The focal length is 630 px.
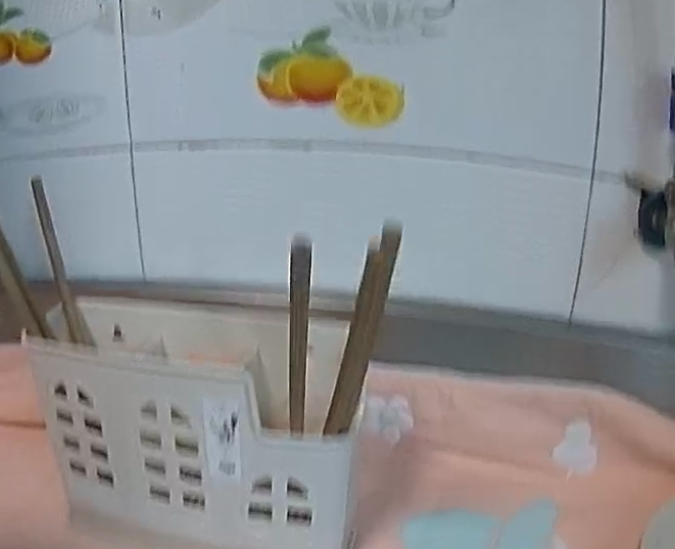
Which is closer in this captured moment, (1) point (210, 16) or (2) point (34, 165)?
(1) point (210, 16)

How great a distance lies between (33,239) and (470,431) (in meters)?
0.386

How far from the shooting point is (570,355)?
426 mm

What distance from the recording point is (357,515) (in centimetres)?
39.9

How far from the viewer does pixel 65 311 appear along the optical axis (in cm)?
36.8

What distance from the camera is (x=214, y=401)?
0.302m

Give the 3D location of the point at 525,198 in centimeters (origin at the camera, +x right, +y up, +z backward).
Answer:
(13.0, 5.7, -42.5)

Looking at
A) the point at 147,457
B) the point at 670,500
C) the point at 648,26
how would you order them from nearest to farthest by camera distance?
the point at 147,457 → the point at 648,26 → the point at 670,500

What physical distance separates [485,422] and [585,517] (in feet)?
0.334

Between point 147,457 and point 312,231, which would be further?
point 312,231

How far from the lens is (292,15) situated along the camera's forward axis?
1.333ft

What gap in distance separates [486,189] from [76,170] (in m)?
0.307

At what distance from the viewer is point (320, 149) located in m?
0.436

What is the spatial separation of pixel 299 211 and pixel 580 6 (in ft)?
0.816

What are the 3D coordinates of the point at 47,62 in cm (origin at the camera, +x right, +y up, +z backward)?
(-21.3, 17.7, -43.6)

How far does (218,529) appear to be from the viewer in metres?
0.334

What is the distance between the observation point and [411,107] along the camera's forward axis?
417 mm

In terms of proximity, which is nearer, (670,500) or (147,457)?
(147,457)

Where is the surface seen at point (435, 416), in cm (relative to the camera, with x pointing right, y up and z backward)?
(7.2, -10.1, -44.6)

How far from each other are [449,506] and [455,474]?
3.4 centimetres

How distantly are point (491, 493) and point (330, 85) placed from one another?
0.307 m

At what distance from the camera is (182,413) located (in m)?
0.309

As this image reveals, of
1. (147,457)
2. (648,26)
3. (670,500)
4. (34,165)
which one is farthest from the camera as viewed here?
(34,165)
